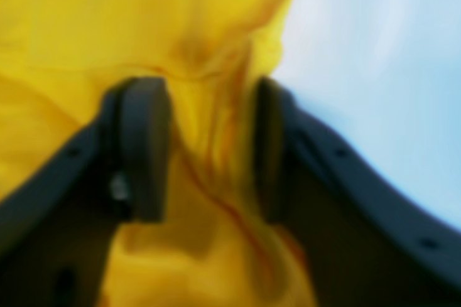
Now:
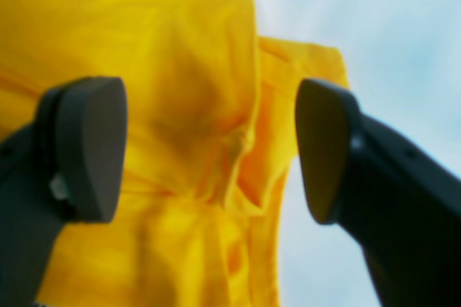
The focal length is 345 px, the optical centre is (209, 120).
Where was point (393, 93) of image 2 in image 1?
out of view
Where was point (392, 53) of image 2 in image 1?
out of view
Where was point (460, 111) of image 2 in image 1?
out of view
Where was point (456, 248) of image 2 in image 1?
on the gripper
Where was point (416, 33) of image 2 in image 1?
out of view
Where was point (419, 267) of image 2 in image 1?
on the gripper
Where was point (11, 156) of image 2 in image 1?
on the gripper
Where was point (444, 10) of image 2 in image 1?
out of view
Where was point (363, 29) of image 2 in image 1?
out of view
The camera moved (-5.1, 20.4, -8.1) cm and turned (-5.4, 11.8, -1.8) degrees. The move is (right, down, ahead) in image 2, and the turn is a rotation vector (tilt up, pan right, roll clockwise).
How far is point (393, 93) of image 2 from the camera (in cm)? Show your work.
In image 1: out of view, so can't triangulate
Depth ≈ 21.5 cm
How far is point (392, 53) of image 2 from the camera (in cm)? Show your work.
In image 1: out of view, so can't triangulate
Depth ≈ 21.3 cm
